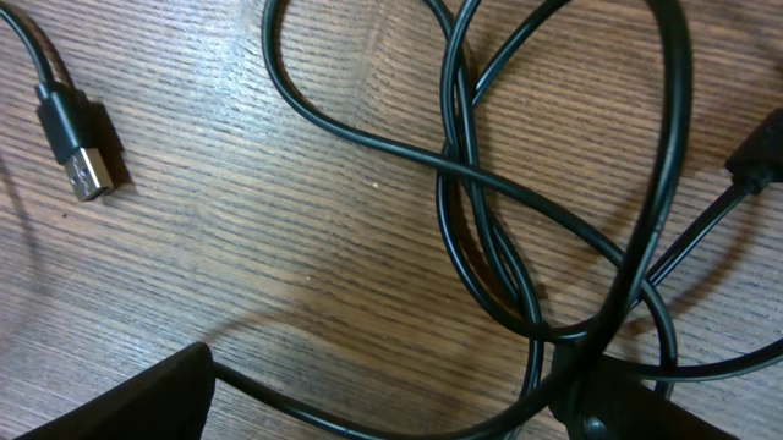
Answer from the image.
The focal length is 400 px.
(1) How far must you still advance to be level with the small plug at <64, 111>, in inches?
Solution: about 1.6 in
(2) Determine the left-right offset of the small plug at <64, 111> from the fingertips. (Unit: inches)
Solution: 3.6 in to the left
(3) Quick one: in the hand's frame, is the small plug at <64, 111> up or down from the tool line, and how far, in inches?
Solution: 2.1 in up
